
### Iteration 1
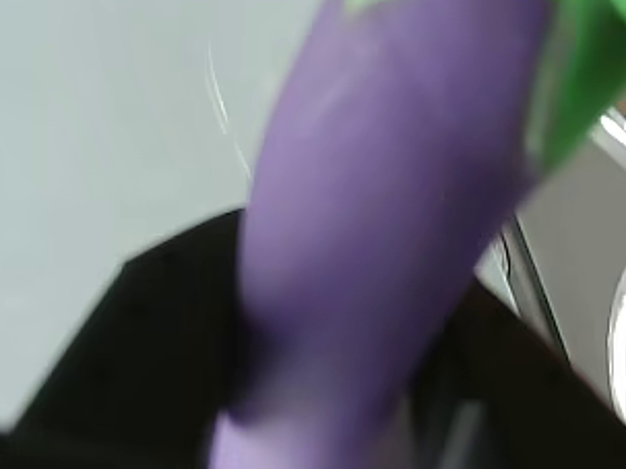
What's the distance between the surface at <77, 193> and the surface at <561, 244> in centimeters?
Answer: 30.0cm.

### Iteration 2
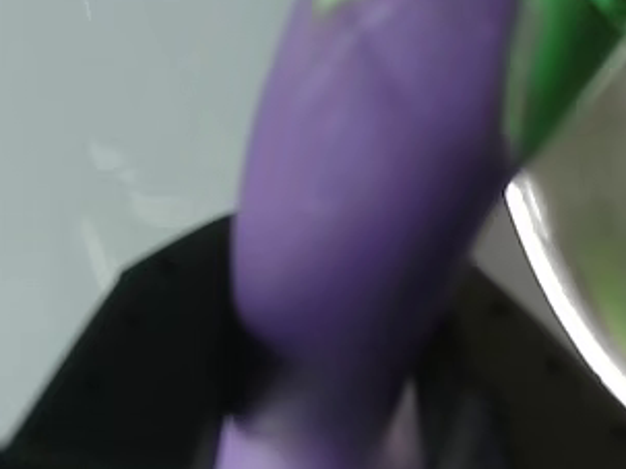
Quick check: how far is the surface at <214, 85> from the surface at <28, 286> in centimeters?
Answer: 14.7cm.
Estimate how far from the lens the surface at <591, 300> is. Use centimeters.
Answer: 28.7cm.
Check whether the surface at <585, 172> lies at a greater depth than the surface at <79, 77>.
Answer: No.
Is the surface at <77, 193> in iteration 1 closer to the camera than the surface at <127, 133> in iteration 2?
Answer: No.

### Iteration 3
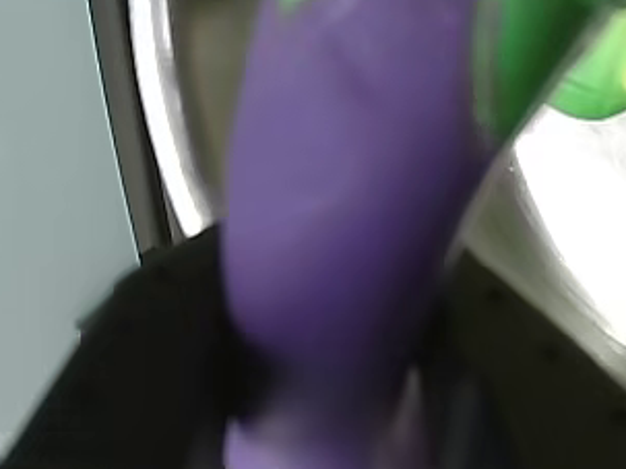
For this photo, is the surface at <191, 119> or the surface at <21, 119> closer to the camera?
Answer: The surface at <191, 119>.
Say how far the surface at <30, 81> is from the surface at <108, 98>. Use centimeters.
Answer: 4.2cm.
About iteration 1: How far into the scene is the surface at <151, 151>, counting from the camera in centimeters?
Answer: 55.0cm.
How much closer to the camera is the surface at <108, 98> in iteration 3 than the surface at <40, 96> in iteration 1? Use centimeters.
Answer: 10.0cm.
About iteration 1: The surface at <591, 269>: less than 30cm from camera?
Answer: No.
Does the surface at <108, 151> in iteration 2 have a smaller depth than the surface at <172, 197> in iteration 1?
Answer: Yes.
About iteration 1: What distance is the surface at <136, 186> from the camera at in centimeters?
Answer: 55.0cm.
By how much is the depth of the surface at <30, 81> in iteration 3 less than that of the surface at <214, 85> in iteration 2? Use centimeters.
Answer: 6.5cm.
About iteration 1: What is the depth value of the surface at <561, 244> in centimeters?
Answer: 53.1cm.
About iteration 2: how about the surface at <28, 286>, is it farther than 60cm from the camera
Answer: No.
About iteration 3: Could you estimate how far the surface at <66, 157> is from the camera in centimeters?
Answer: 43.0cm.
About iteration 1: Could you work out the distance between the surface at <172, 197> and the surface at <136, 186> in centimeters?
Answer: 2.4cm.
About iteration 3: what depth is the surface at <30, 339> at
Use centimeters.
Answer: 44.8cm.
